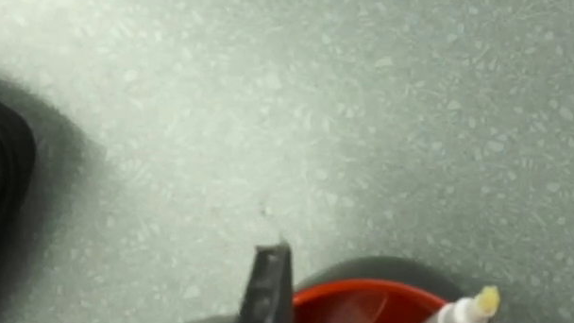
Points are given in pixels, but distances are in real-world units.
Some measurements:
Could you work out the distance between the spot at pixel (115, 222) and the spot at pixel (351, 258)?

10.0 centimetres

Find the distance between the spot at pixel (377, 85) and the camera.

27.1 centimetres

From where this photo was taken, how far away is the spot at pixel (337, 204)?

27.5 centimetres

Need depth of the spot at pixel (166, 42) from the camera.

28.7 centimetres

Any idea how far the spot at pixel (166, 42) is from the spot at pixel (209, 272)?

9.6 centimetres

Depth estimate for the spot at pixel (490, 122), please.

26.3 centimetres

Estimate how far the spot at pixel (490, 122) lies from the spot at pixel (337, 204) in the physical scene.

6.8 centimetres

